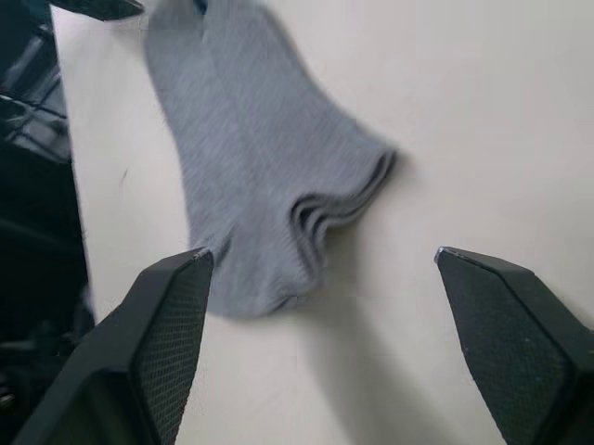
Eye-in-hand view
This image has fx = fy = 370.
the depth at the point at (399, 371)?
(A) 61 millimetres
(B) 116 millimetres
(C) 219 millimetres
(B)
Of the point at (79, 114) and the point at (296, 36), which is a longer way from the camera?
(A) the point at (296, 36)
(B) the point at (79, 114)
(B)
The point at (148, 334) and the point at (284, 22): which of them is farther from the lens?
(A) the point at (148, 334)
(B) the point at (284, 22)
(B)
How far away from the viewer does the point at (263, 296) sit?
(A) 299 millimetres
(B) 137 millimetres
(B)
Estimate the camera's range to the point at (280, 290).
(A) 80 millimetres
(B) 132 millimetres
(B)
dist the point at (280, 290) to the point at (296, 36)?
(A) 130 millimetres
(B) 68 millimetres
(A)
